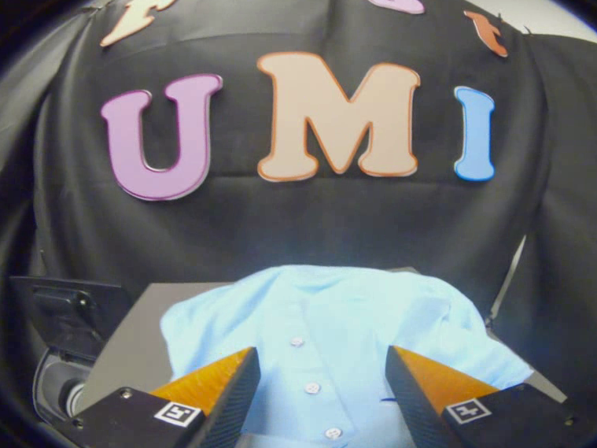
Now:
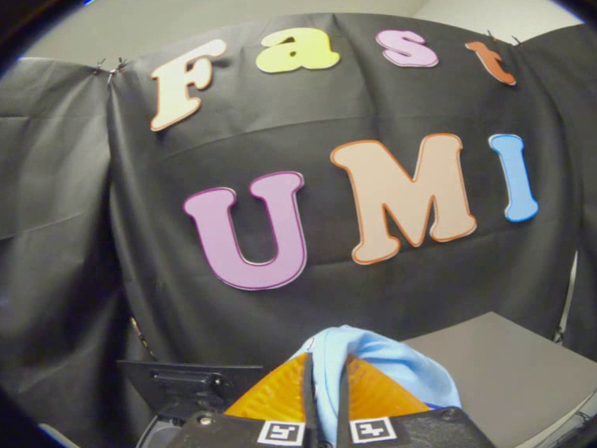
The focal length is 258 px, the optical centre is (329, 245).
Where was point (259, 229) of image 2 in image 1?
[168, 134]
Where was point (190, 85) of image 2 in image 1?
[152, 7]
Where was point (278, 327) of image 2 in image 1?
[173, 248]
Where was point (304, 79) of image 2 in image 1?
[265, 1]
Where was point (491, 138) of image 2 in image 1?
[458, 88]
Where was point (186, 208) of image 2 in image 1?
[102, 111]
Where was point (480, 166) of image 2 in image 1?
[438, 113]
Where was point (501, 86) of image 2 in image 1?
[489, 52]
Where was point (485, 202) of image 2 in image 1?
[433, 149]
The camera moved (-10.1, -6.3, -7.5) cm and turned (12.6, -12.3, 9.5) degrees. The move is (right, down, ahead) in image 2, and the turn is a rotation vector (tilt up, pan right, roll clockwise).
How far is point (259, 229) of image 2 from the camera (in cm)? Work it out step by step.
In image 1: (168, 134)
Lens distortion: too large to triangulate
Depth by eye ≈ 58.2 cm
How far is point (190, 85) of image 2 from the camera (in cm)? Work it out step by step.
In image 1: (152, 7)
Lens distortion: too large to triangulate
Depth by eye ≈ 49.5 cm
